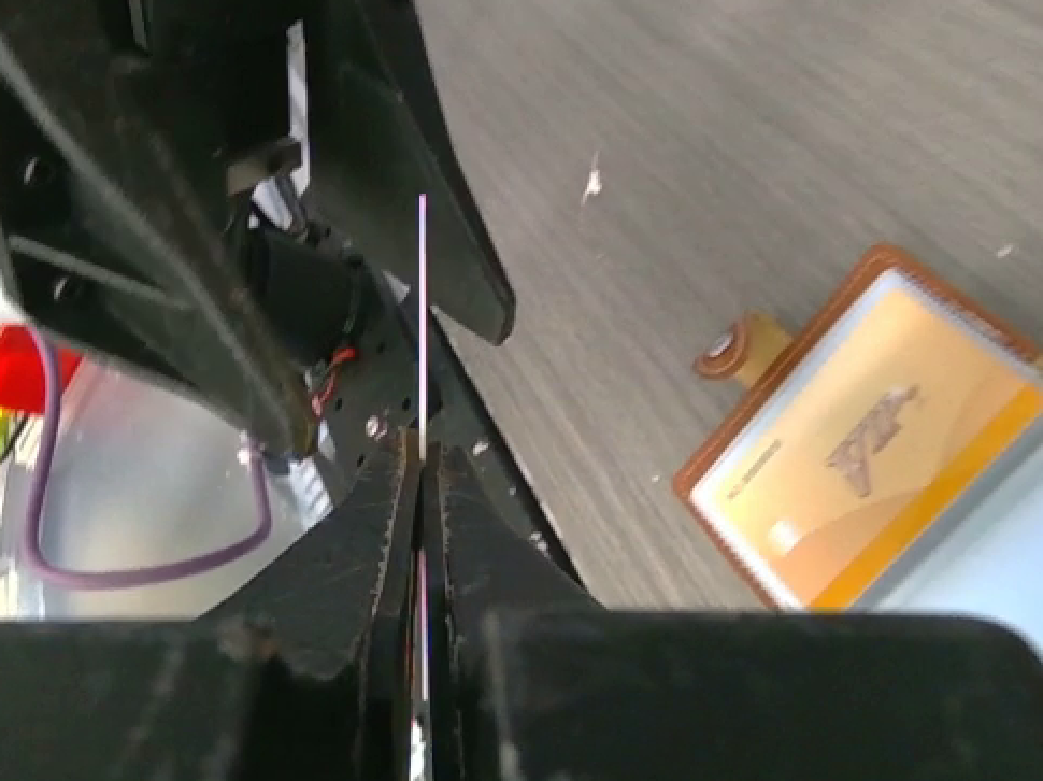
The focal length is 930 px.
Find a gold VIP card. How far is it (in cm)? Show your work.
Position in the image: (865, 446)
Endpoints: (742, 563), (971, 335)
Size in pixels = sqrt((971 - 742)^2 + (563 - 335)^2) = 323 px
Physical size: about 9.1 cm
Distance = focal length * physical size / size in pixels = 930 * 9.1 / 323 = 26.2 cm
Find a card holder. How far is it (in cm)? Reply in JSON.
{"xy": [923, 478], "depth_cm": 24.9}
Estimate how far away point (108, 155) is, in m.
0.170
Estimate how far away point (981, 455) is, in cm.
24.0
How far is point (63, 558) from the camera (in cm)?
75.8
